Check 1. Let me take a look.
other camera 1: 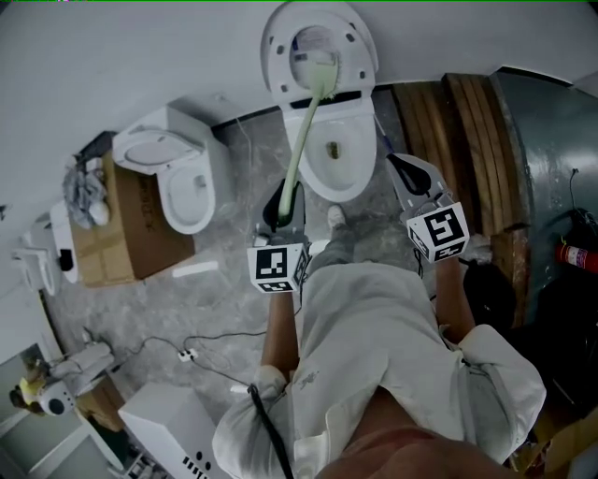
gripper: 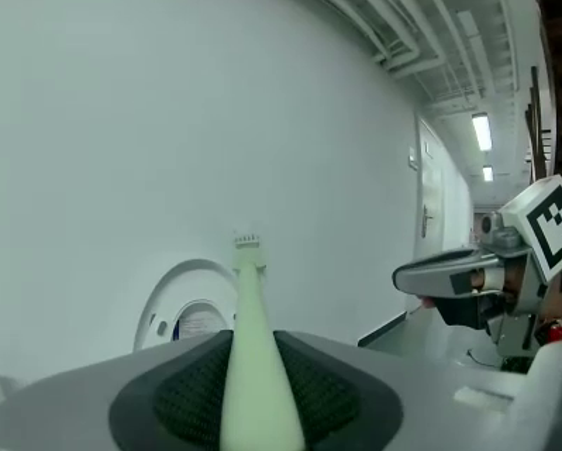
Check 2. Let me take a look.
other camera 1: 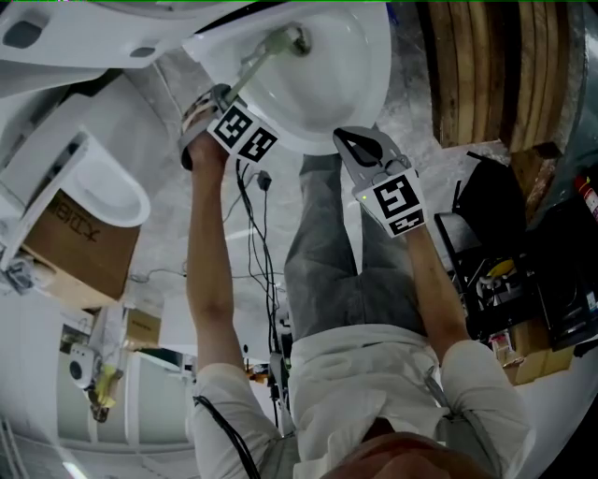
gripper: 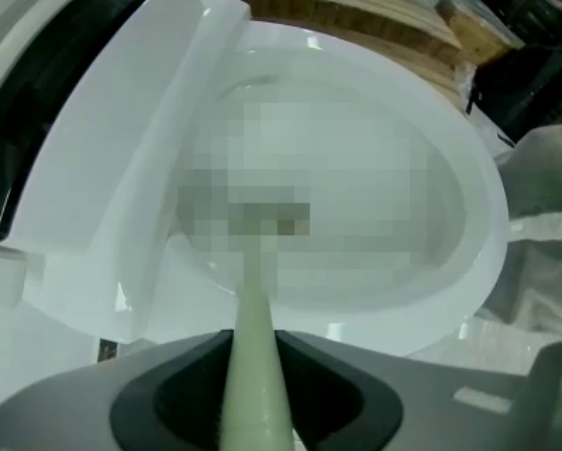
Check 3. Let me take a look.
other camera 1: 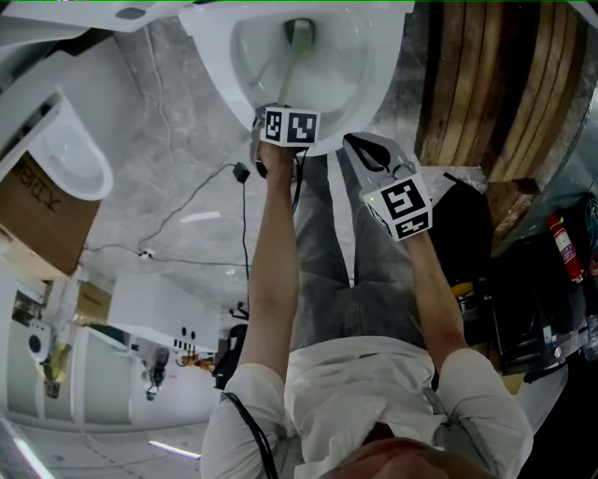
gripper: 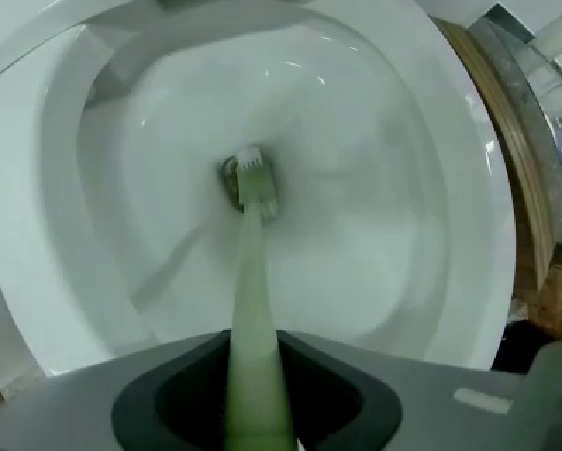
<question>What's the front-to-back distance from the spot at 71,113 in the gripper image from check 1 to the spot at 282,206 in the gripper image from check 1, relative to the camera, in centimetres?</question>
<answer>45.6 cm</answer>
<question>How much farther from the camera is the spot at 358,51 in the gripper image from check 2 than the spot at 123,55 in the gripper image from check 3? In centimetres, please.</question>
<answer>10.9 cm</answer>
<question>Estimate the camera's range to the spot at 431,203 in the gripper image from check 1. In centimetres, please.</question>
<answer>221.2 cm</answer>
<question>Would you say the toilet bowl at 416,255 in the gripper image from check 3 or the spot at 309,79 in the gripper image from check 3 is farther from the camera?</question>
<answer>the spot at 309,79 in the gripper image from check 3</answer>
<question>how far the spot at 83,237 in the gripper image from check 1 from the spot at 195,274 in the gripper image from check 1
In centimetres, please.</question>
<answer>33.0 cm</answer>
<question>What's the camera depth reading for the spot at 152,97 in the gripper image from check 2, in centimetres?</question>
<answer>13.6 cm</answer>
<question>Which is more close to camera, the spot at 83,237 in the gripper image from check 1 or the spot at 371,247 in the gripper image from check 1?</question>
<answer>the spot at 83,237 in the gripper image from check 1</answer>
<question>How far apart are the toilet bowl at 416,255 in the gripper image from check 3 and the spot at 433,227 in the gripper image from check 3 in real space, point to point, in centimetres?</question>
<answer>3.2 cm</answer>
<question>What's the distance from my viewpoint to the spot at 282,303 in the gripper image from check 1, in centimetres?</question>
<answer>85.6 cm</answer>
